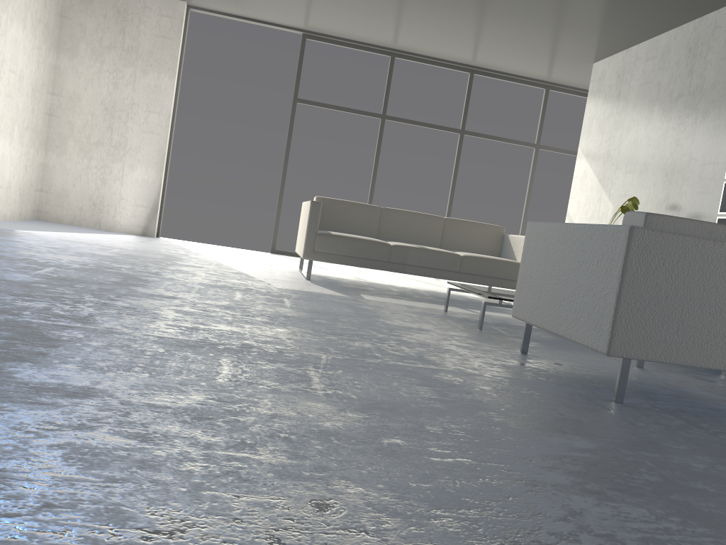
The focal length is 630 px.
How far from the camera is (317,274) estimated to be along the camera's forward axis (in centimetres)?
530

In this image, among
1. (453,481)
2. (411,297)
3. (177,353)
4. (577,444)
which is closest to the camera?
(453,481)

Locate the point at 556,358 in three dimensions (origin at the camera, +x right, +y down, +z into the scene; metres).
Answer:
(0.88, 0.39, 2.86)

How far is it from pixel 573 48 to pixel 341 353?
16.8 ft

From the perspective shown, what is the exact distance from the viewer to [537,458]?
1.41 metres

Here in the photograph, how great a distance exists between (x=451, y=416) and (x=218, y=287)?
7.07 ft

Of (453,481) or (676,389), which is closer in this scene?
(453,481)

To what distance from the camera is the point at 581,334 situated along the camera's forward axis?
2.25m

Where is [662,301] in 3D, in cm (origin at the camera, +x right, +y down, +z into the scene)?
(100, 10, 209)

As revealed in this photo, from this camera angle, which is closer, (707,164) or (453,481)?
(453,481)

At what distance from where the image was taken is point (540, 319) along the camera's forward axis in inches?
101

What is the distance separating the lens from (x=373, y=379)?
191 cm

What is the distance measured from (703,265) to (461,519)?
1514mm

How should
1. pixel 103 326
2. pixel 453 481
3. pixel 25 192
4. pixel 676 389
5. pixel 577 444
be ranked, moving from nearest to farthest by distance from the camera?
1. pixel 453 481
2. pixel 577 444
3. pixel 103 326
4. pixel 676 389
5. pixel 25 192

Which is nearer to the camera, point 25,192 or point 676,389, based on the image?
point 676,389

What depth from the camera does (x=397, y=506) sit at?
1.05m

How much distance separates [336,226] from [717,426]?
3669 mm

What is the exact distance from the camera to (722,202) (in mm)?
4463

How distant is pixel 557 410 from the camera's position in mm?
1887

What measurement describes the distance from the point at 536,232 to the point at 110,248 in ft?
10.9

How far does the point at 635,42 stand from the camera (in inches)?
226

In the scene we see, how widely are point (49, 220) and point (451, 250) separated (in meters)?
4.23

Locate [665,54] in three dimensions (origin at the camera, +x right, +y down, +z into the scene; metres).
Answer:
(2.57, -1.85, 5.35)
